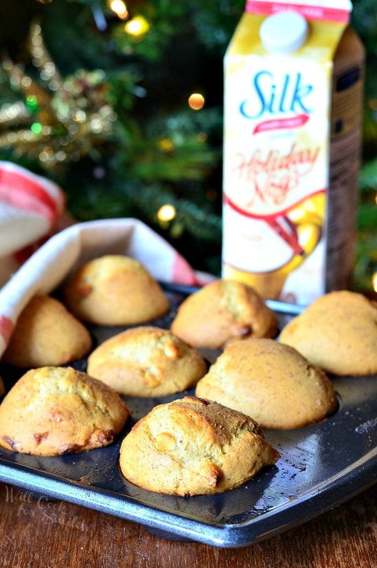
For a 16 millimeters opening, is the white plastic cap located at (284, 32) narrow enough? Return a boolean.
False
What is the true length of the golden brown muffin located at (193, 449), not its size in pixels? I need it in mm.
80 millimeters or so.
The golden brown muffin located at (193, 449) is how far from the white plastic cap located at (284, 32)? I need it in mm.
Somewhere around 284 millimeters.
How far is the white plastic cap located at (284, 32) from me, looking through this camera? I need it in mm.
685 millimeters.
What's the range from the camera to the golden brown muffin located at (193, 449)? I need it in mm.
It's about 549 millimeters away.
